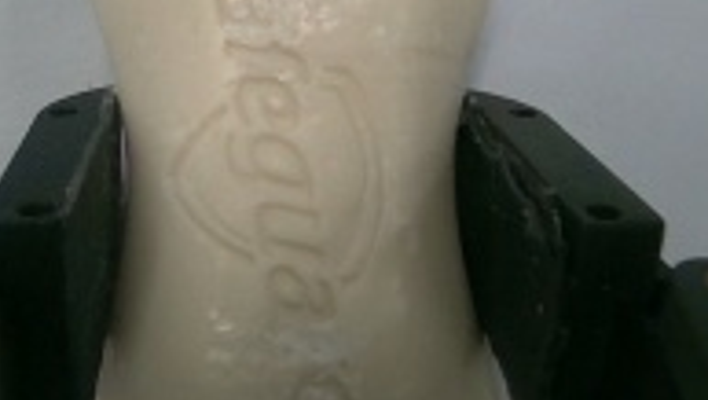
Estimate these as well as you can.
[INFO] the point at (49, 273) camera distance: 7.3 cm
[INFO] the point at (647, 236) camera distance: 7.8 cm
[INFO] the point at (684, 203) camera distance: 12.5 cm
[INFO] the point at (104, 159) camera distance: 8.9 cm
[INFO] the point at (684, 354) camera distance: 7.3 cm
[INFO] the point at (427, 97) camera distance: 9.7 cm
